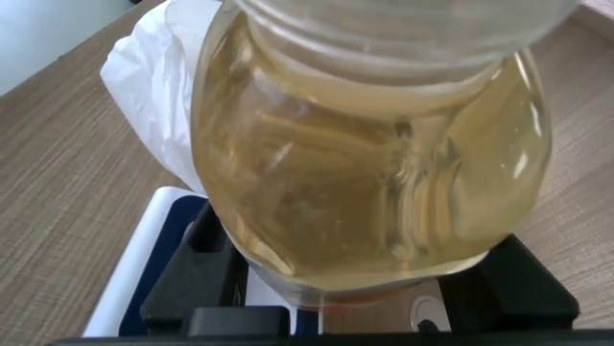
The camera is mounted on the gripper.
How far from the camera would you say pixel (87, 284) is?
A: 260 mm
B: 164 mm
B: 164 mm
How far from the camera would you say pixel (147, 101) is?
A: 47 mm
B: 136 mm
C: 232 mm
D: 80 mm
C: 232 mm
How far from the camera would you say pixel (75, 192) is?
A: 586 mm
B: 189 mm
C: 275 mm
D: 402 mm
B: 189 mm
How far from the camera would you say pixel (91, 212) is?
A: 356 mm
B: 187 mm
C: 680 mm
B: 187 mm
How far from the camera would you say pixel (566, 235) is?
A: 465 mm
B: 255 mm
B: 255 mm
How far from the camera would you say pixel (84, 77) is?
A: 853 mm
B: 457 mm
C: 245 mm
D: 131 mm
C: 245 mm
distance camera pixel (17, 46)
A: 261 mm
B: 522 mm
C: 1045 mm
C: 1045 mm
Please determine how far apart pixel (566, 235) and pixel (75, 192) are.
A: 1187 mm
B: 200 mm
C: 362 mm
D: 656 mm
C: 362 mm
